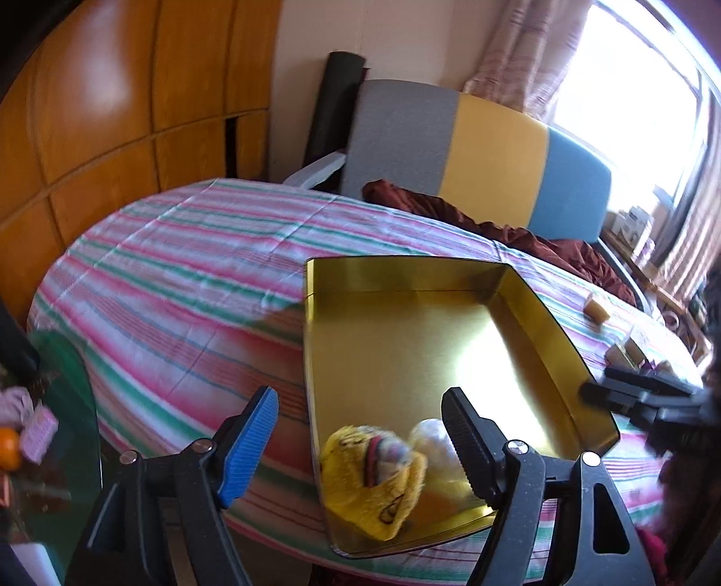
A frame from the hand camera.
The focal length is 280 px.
[INFO] range the surface at (192, 386) to the surface at (392, 155) (millimeters): 999
[INFO] camera depth of the surface at (392, 155) (millimeters): 910
[INFO] sensor-to-surface at (402, 482) distance (millimeters): 149
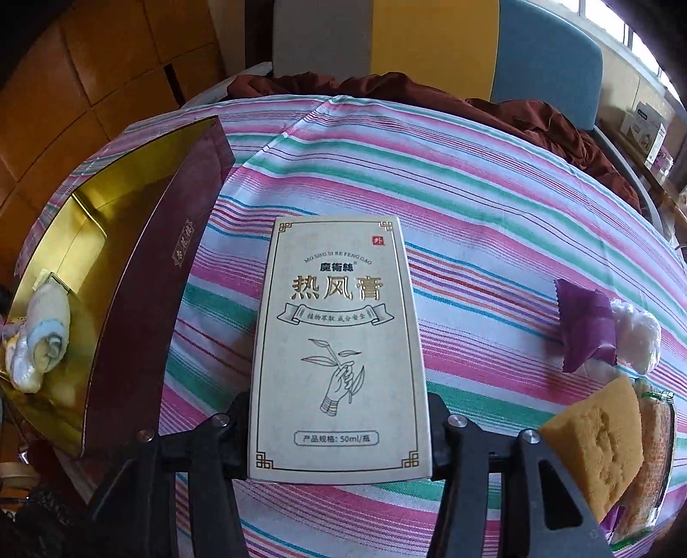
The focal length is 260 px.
[INFO] range the surface at (222, 224) to the surface at (352, 286) (millimeters): 143
[INFO] camera depth of the surface at (349, 166) (millimeters): 203
[INFO] sensor-to-surface at (188, 155) distance (millimeters): 143
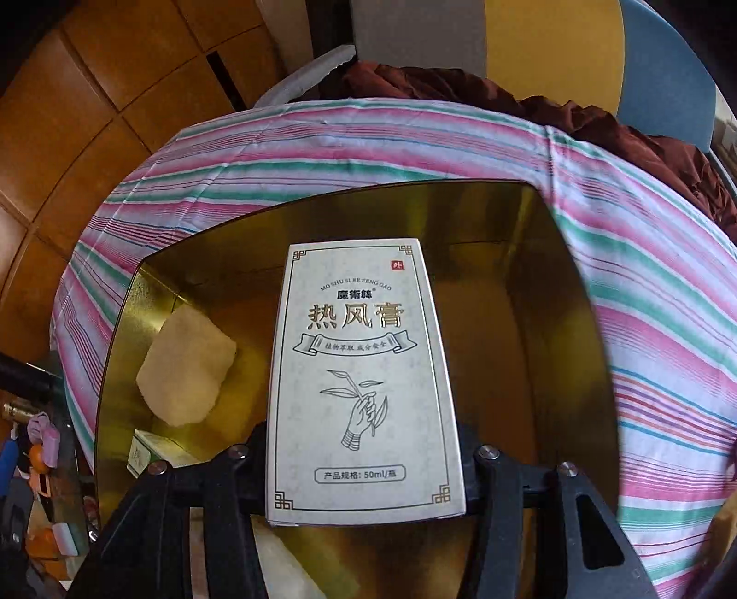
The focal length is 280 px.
[INFO] range the surface at (494, 202) to the surface at (403, 282) (millimeters): 80
[INFO] camera depth of the surface at (209, 387) (millimeters): 156
[INFO] sensor-to-surface at (206, 161) distance (millimeters): 318
